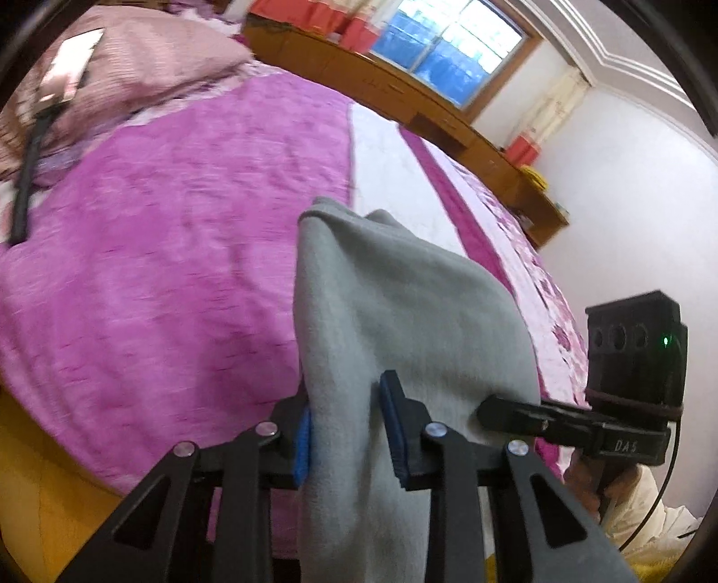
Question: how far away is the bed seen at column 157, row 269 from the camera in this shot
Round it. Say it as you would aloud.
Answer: nineteen centimetres

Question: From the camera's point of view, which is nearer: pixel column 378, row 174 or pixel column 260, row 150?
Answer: pixel column 260, row 150

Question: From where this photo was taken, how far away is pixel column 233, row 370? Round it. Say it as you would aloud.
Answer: eighteen centimetres

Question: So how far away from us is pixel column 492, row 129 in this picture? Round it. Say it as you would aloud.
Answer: two hundred twenty-two centimetres

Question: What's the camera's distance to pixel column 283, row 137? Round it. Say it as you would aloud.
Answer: forty-seven centimetres

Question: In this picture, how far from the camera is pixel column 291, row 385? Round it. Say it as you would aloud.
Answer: twenty centimetres

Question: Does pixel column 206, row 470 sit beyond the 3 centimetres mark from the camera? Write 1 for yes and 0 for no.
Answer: 1

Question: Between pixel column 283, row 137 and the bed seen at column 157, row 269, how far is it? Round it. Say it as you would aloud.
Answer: forty-two centimetres

